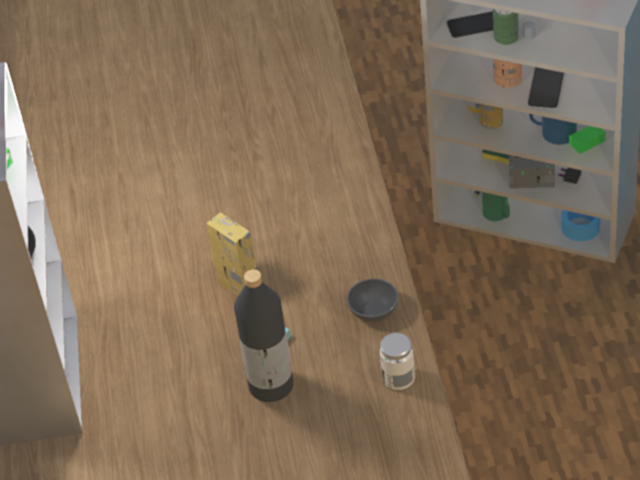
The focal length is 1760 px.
What distance separates the spot at (80,422) from the bowl at (372,299)? In feet, please.
2.1 ft
How far does the camera sit from the spot at (283,229)? In feet, please.
12.2 ft
I need to know: is the spot at (594,176) over 20 ft from the camera?
no
